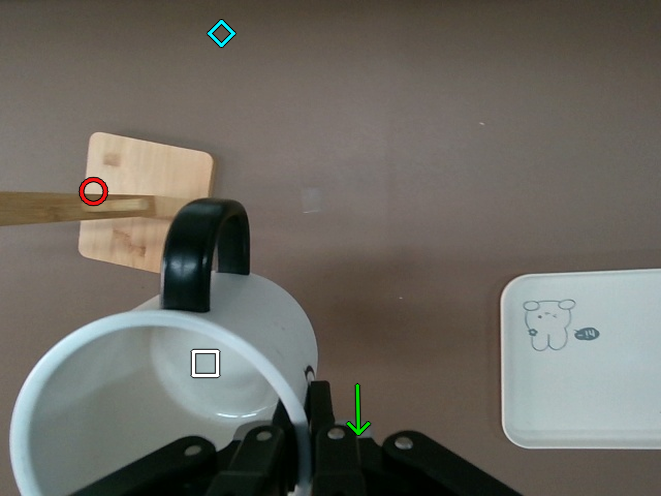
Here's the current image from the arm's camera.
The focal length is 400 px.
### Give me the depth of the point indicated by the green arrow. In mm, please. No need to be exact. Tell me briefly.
Around 141 millimeters.

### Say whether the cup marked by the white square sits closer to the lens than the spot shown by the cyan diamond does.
yes

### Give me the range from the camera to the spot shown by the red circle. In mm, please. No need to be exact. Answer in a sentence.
It's 502 millimeters away.

